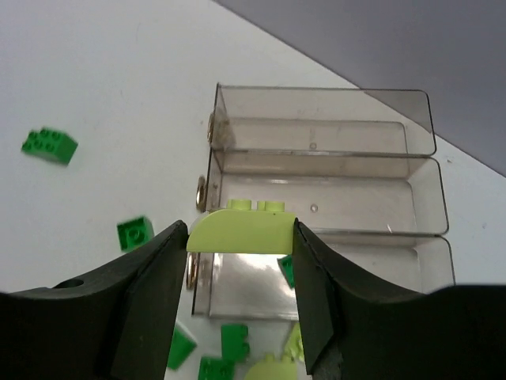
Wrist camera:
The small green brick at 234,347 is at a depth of 28 cm.
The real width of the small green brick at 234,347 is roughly 2 cm.
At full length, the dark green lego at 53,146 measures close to 6 cm.
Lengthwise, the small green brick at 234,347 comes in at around 3 cm.
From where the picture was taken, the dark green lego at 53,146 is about 36 cm away.
